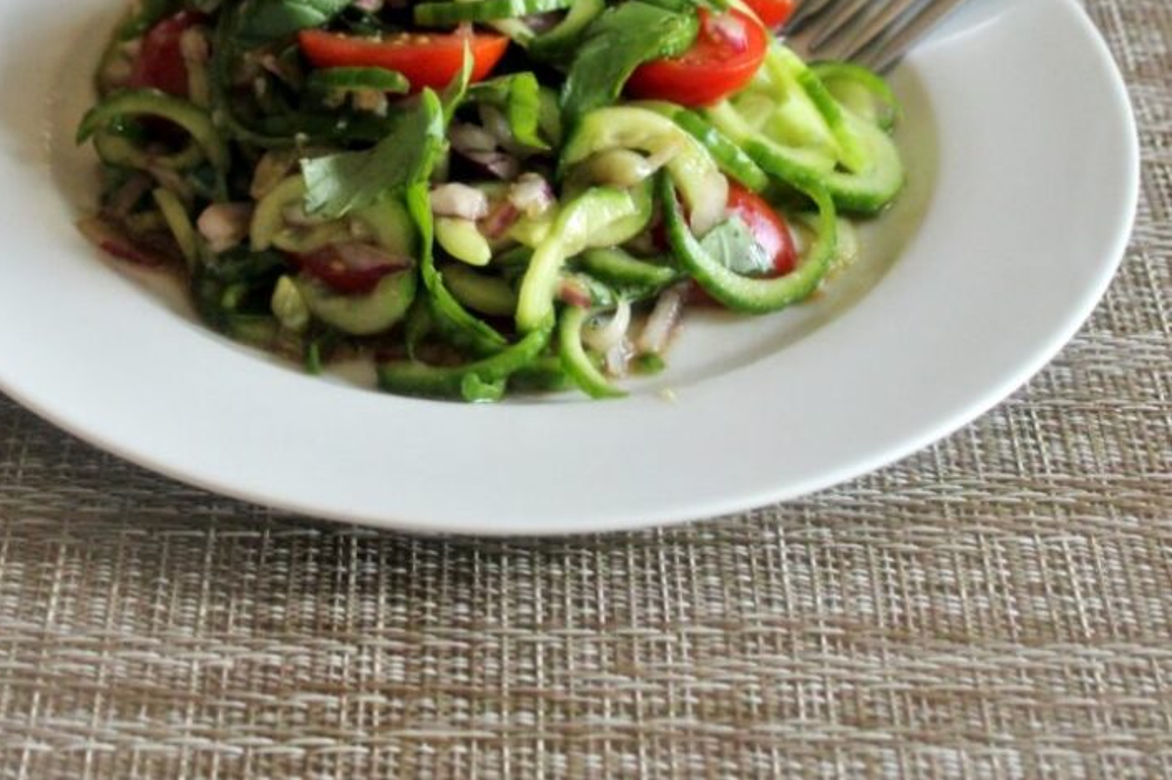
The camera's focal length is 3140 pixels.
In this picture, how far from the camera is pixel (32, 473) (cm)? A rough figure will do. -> About 53 cm.
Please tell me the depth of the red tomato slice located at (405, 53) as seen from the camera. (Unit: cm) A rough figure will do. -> About 55 cm.
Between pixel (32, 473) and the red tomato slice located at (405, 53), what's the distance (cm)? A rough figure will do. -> About 10 cm.
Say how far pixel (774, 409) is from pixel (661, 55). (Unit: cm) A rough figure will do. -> About 7 cm.
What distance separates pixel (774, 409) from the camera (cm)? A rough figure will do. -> About 51 cm.
